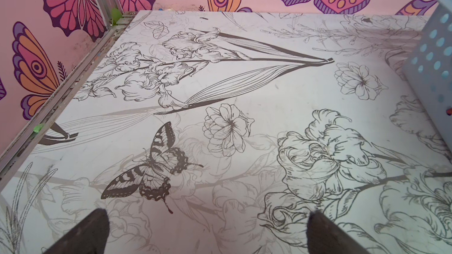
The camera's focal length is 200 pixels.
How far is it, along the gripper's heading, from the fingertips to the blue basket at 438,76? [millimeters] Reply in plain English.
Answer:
Approx. 124 millimetres.
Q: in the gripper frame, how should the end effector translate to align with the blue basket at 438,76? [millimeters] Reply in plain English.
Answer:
Jog 223 millimetres to the right and 25 millimetres up.
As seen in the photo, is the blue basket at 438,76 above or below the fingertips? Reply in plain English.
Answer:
The blue basket at 438,76 appears above the fingertips in the photo.
